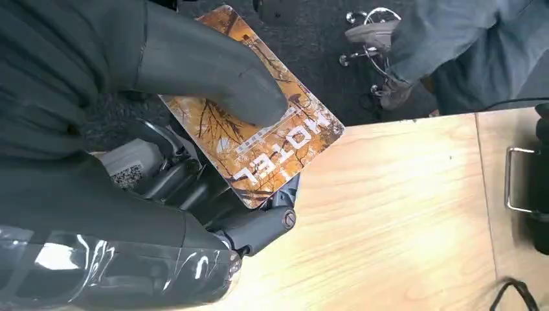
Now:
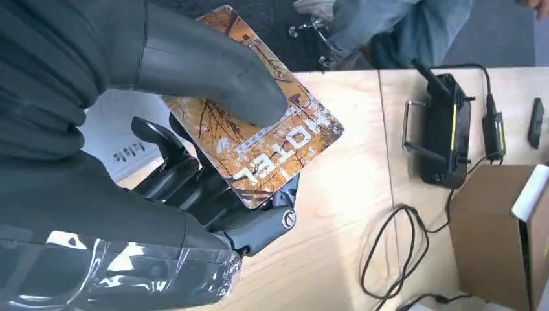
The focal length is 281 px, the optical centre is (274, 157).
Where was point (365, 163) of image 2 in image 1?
[463, 228]
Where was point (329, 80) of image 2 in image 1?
[424, 129]
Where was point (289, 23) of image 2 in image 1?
[340, 52]
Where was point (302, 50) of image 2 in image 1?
[353, 79]
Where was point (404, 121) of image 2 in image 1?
[506, 172]
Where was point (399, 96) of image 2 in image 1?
[499, 142]
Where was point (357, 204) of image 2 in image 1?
[455, 280]
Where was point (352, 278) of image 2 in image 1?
out of view
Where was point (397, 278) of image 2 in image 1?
out of view
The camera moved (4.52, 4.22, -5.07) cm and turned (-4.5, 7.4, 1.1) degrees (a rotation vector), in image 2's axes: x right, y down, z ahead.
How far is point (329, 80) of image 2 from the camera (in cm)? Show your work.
In image 1: (424, 129)
Lens distortion: small
Corrected for the turn = (424, 129) rotated by (4.5, -7.4, -1.1) degrees = (381, 106)
Disparity in x = 381 - 329 = 52 px
Pixels from centre = 381 - 274 = 107 px
Depth = (focal length * move right - pixels from centre * move ahead) / disparity = (281 * 4.52 - 107 * (-5.07)) / 52 = (1270.12 - (-542.49)) / 52 = 1812.61 / 52 = 34.9 cm
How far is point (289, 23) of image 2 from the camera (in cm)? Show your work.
In image 1: (340, 52)
Lens distortion: small
Corrected for the turn = (340, 52) rotated by (4.5, -7.4, -1.1) degrees = (302, 28)
Disparity in x = 302 - 289 = 13 px
Pixels from centre = 302 - 274 = 28 px
Depth = (focal length * move right - pixels from centre * move ahead) / disparity = (281 * 4.52 - 28 * (-5.07)) / 13 = (1270.12 - (-141.96)) / 13 = 1412.08 / 13 = 108.6 cm
